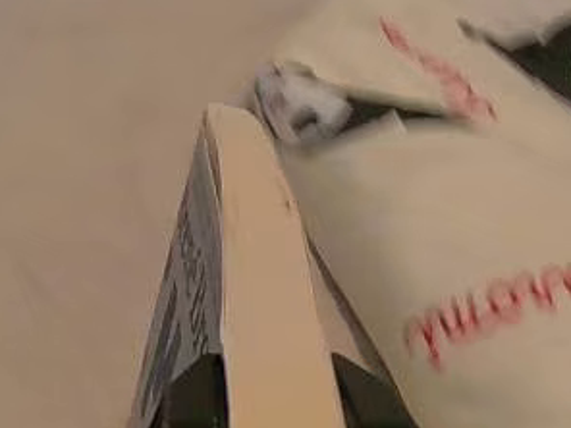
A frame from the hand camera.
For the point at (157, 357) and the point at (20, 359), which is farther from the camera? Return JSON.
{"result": "point at (20, 359)"}
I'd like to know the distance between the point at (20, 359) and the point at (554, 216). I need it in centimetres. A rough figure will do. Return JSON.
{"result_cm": 31}
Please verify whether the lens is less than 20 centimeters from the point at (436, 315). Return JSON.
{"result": false}
